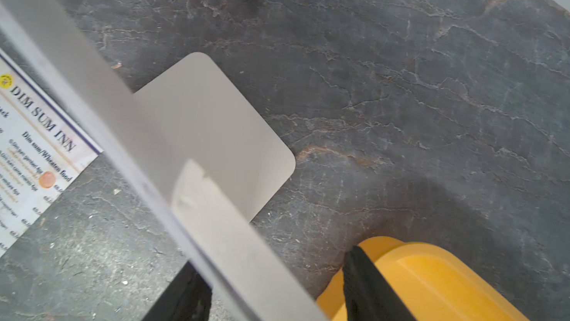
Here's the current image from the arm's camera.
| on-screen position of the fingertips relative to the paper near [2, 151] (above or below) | Below. |
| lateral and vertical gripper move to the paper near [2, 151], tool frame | Left by 25.6 centimeters and down by 4.1 centimeters. |
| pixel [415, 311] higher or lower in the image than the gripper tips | Lower. |
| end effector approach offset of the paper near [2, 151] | 13.8 centimeters. |
